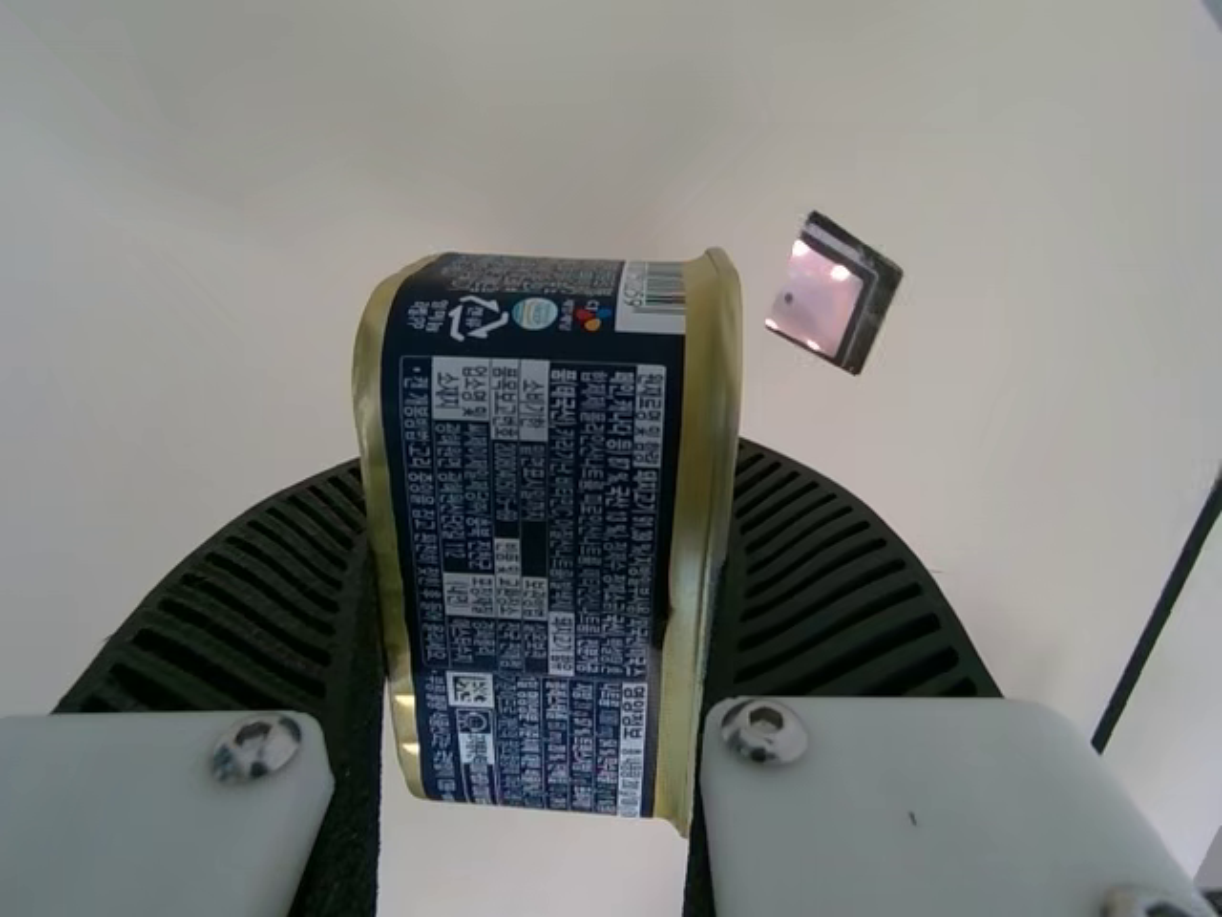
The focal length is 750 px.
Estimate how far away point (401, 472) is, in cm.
9.7
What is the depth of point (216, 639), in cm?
8.6
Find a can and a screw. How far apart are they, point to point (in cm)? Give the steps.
Can: pixel (545, 402), depth ≈ 9.3 cm
Screw: pixel (260, 744), depth ≈ 6.7 cm
Offset in the image plane ≈ 4.0 cm
Depth offset = 9.3 - 6.7 = 2.6 cm
Total distance = √(offset in the image plane² + depth offset²) = √(4.0² + 2.6²) = 4.8 cm
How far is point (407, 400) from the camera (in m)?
0.094
